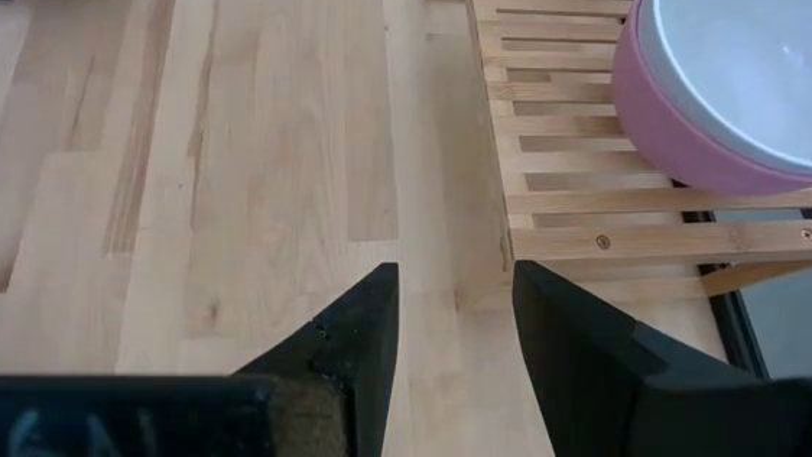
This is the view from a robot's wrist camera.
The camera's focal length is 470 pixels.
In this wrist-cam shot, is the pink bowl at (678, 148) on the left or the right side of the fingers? Right
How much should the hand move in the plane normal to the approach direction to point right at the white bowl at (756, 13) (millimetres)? Right: 198 mm / up: 63 mm
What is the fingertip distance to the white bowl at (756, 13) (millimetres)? 293 mm
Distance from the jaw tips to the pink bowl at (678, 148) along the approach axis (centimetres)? 14 cm
